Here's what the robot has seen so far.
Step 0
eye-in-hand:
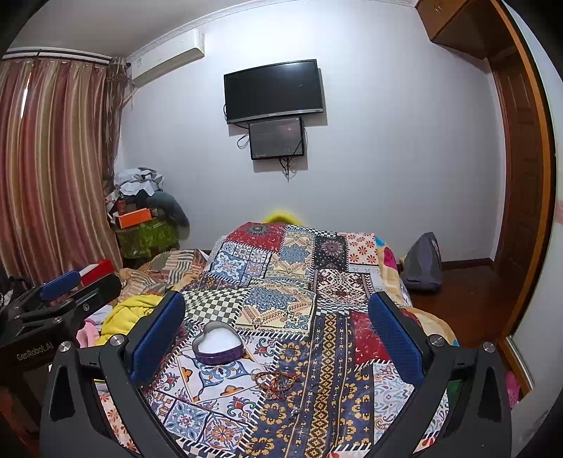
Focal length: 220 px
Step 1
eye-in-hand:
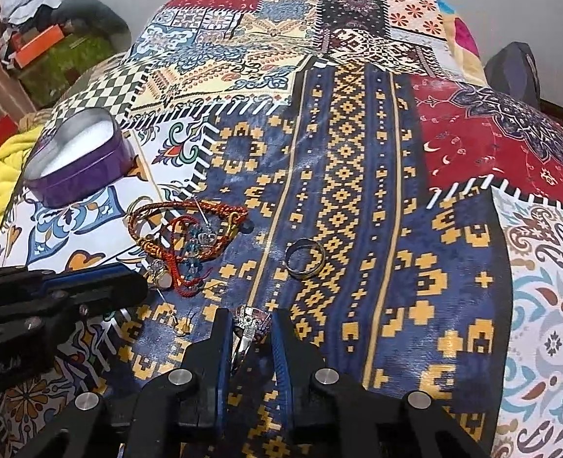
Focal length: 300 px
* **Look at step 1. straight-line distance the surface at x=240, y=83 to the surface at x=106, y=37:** 6 ft
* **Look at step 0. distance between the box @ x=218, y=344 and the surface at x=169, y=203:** 5 ft
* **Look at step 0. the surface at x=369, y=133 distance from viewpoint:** 4 ft
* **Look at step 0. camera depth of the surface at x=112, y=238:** 5 ft
